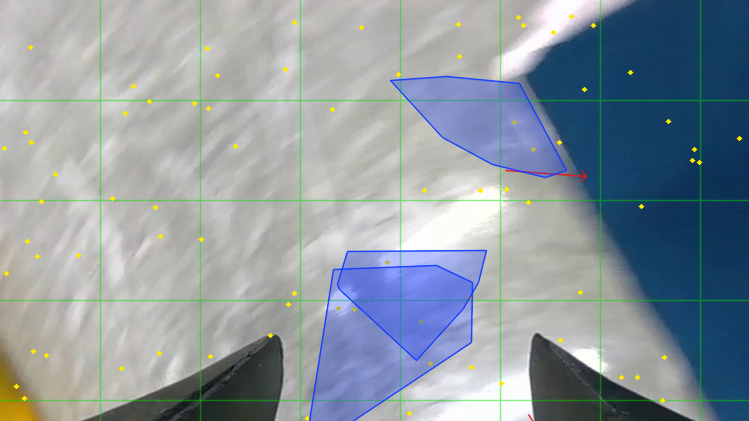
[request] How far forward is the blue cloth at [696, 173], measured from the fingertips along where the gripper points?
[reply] Still 3.7 inches.
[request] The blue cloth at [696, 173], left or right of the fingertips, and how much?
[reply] Something like 4.8 inches right.
